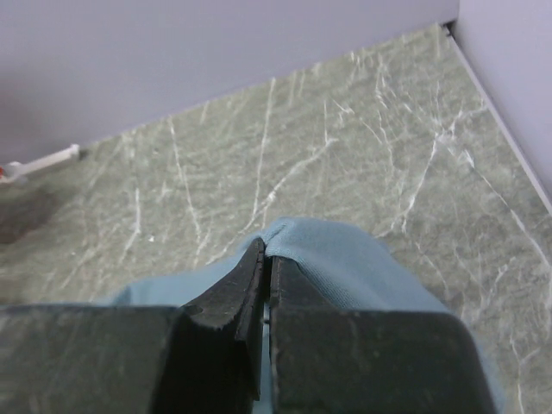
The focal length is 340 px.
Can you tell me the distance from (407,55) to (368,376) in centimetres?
68.9

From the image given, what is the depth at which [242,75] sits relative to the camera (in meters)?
0.681

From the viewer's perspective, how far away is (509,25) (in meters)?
0.473

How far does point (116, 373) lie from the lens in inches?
1.18

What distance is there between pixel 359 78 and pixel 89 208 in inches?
23.34

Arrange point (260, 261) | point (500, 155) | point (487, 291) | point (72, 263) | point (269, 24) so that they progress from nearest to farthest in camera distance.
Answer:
point (260, 261)
point (487, 291)
point (500, 155)
point (269, 24)
point (72, 263)

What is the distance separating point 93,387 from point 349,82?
0.662 meters

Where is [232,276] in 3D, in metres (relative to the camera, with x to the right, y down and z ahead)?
(-0.015, 0.021, 0.099)

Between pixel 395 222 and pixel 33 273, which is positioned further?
pixel 33 273

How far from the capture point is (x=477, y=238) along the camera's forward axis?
45.0 cm

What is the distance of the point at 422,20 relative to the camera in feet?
2.057

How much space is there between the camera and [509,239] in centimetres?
43.8

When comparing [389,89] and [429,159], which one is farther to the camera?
[389,89]

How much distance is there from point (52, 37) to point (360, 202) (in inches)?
22.62

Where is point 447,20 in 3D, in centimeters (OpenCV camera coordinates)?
(31.0, -34.9, 63.2)

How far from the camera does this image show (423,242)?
468 millimetres

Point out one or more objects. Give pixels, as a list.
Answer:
- t-shirt (345, 260)

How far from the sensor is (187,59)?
2.075 ft
